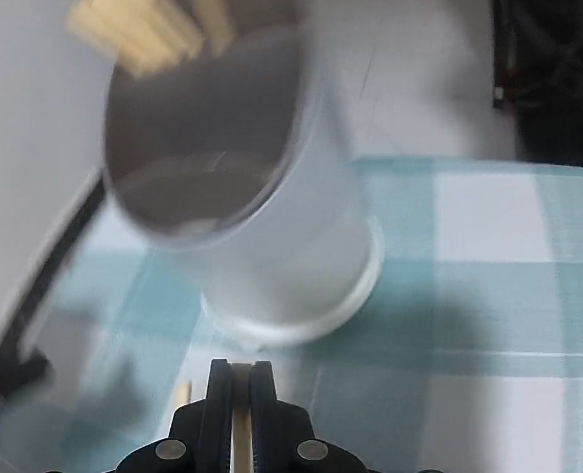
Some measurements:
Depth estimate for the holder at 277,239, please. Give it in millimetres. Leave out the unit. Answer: 150
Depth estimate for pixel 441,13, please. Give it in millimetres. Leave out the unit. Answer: 1358
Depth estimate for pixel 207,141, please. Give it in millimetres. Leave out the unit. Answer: 192
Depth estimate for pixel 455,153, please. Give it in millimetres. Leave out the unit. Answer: 851
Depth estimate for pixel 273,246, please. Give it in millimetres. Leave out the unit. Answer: 153
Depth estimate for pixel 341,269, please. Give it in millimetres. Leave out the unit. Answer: 190
